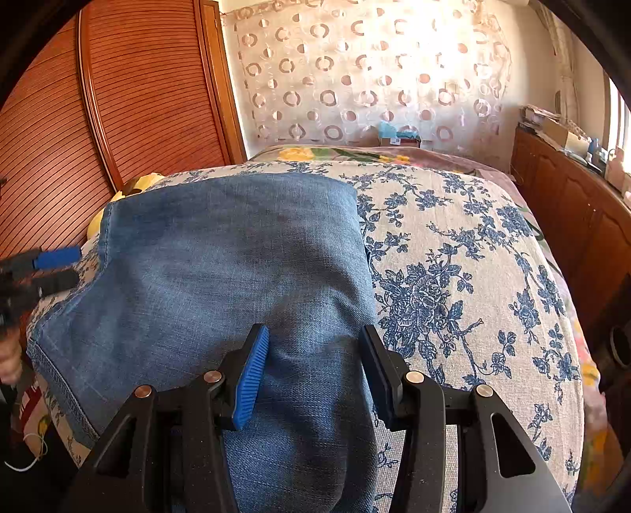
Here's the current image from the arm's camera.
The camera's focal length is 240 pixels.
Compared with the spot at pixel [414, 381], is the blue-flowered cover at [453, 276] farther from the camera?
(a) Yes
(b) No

(a)

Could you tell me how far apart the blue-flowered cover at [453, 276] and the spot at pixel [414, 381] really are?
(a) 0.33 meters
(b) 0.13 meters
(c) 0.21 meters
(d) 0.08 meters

(b)

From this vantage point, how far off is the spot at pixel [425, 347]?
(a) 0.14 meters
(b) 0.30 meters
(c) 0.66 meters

(a)

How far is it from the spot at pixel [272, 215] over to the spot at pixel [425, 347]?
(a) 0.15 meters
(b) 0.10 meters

(a)

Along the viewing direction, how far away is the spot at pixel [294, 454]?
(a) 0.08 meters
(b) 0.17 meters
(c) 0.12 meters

(a)

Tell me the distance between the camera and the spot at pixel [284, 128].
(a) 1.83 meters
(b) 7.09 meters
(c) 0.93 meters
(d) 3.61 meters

(a)

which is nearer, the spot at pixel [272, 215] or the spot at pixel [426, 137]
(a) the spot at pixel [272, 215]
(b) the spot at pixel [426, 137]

(a)

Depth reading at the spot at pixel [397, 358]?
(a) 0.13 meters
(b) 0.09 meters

(b)

